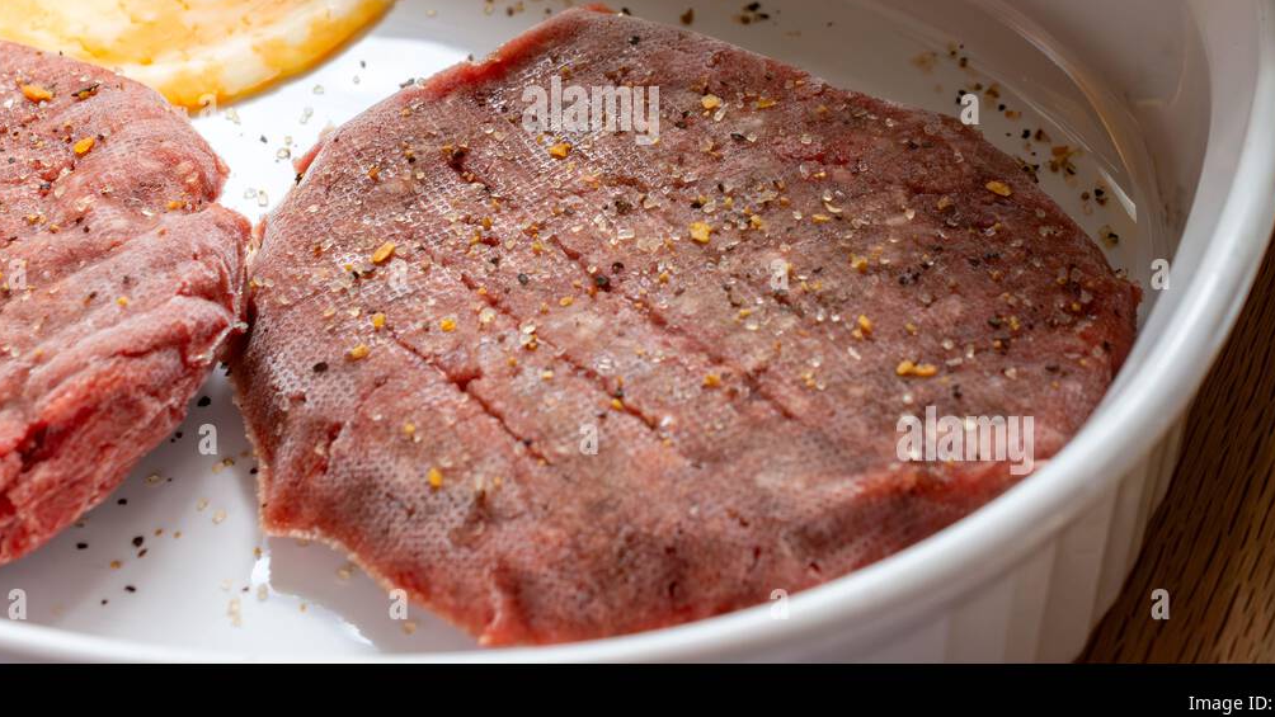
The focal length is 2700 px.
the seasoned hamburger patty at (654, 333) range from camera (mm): 330
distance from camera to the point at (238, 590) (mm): 326
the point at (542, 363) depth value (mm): 328
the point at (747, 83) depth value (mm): 367
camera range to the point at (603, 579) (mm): 305
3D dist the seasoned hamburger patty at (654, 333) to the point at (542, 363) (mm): 14
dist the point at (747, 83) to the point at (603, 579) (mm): 87
